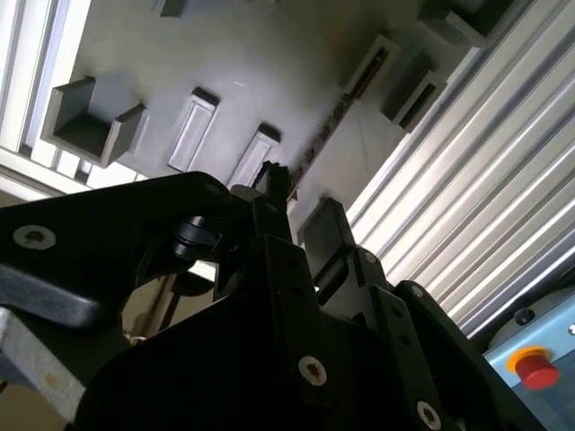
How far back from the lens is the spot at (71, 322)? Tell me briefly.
The depth of the spot at (71, 322) is 63 millimeters.
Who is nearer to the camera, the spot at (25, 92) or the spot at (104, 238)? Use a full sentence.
Comparing the spot at (25, 92) with the spot at (104, 238), the nearer to the camera is the spot at (104, 238).
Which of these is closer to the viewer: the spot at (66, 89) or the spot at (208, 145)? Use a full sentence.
Of the spot at (66, 89) and the spot at (208, 145), the camera is closer to the spot at (66, 89).
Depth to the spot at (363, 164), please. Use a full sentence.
Measured from the camera, the spot at (363, 164) is 252 millimeters away.
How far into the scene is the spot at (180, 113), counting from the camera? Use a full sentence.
The camera sees the spot at (180, 113) at a depth of 231 millimeters.
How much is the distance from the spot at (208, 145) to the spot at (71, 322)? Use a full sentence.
The direct distance between the spot at (208, 145) and the spot at (71, 322) works out to 192 millimeters.
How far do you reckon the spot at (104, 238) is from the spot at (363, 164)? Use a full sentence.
The real-world distance between the spot at (104, 238) and the spot at (363, 164) is approximately 205 millimeters.
